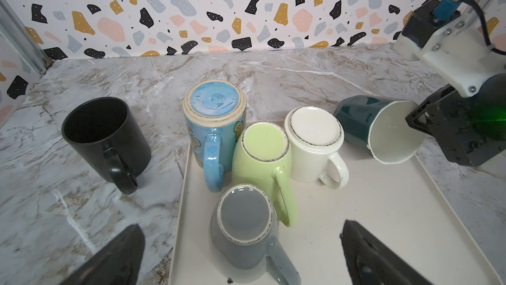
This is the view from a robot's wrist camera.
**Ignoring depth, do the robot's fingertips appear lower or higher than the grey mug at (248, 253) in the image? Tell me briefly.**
The robot's fingertips are higher in the image.

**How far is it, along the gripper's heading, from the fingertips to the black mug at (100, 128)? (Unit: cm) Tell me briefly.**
It's 20.8 cm.

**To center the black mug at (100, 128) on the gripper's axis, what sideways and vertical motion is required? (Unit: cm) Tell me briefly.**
Go 22.0 cm left and 6.4 cm down.

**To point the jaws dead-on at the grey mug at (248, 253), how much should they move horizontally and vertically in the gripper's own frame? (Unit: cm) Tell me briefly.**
Move the gripper 0.4 cm right and 9.1 cm down.

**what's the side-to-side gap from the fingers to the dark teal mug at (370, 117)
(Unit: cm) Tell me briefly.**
17.7 cm right, more or less.

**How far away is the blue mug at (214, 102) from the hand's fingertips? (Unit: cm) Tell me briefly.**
Something like 18.0 cm.

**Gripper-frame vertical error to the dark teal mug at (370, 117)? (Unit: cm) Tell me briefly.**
Move 3.7 cm down.

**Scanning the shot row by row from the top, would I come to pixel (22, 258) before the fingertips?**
No.

